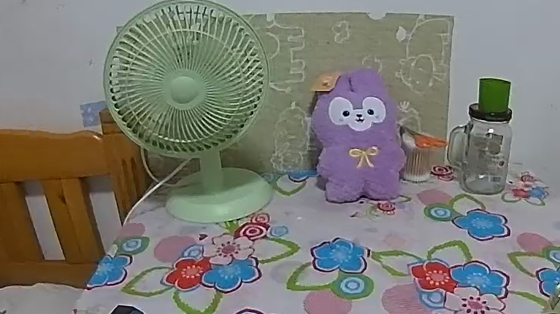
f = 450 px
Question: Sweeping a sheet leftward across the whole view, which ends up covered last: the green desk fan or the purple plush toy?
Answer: the green desk fan

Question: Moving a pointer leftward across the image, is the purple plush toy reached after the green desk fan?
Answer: no

